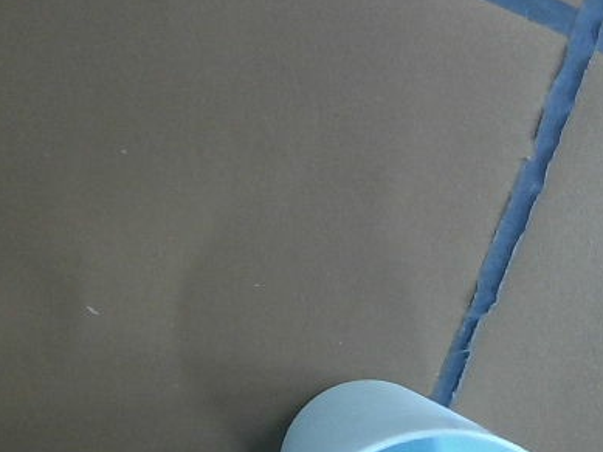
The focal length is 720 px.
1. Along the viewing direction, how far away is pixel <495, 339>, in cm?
24.5
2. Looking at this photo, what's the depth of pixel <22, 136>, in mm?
222
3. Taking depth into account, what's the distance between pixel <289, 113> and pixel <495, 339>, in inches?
4.1
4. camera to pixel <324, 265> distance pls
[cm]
23.6
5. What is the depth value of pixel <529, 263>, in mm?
245
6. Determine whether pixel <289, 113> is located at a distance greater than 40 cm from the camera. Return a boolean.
false
